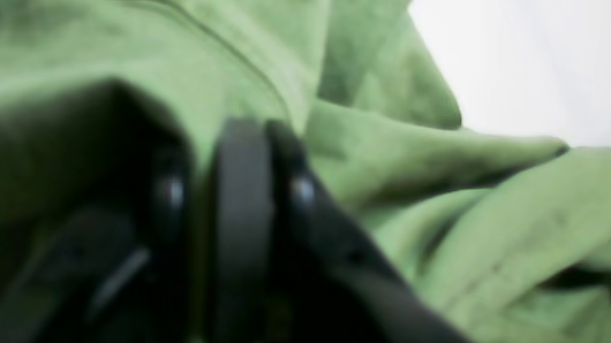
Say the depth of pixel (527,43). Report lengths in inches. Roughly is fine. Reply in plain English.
About 12 inches from the camera.

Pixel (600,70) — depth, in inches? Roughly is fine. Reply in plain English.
That's 14 inches.

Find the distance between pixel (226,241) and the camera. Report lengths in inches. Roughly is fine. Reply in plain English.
That's 4 inches.

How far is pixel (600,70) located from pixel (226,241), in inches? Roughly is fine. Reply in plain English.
Straight line: 12 inches.

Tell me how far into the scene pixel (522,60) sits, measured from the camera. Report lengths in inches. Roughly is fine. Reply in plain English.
12 inches.

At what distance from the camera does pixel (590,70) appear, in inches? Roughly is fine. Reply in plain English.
It's 14 inches away.

